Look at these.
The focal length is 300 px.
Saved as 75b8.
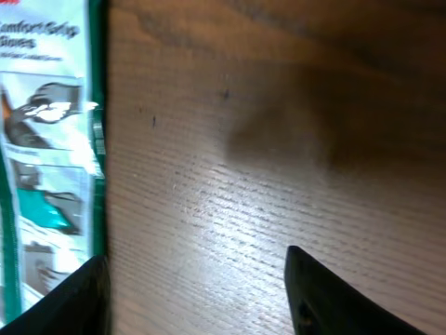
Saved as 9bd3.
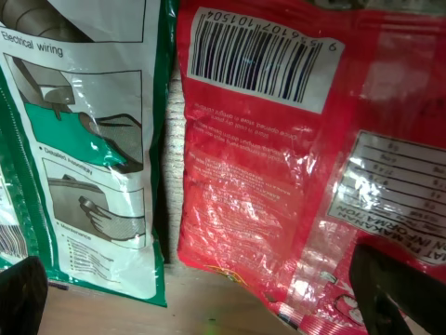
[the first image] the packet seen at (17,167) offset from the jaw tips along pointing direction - 10.0 centimeters
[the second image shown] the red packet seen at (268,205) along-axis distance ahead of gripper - 2.1 centimeters
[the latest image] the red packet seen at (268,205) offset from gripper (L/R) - right: 2.8 centimeters
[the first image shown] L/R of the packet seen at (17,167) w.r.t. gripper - left
